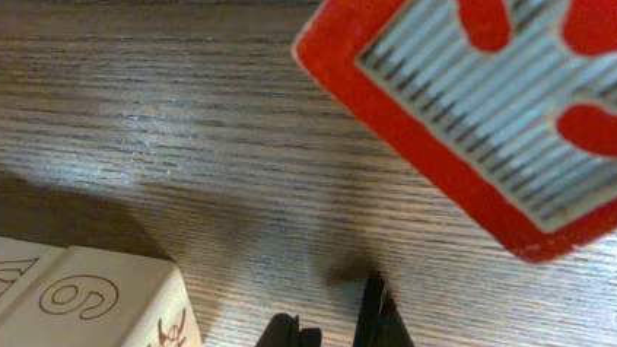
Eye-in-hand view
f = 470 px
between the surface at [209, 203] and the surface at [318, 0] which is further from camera The surface at [209, 203].
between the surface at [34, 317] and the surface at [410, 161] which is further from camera The surface at [34, 317].
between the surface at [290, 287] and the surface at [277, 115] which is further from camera The surface at [290, 287].
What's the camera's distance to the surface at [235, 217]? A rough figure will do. 4 inches.
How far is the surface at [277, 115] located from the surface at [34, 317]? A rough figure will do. 3 inches.
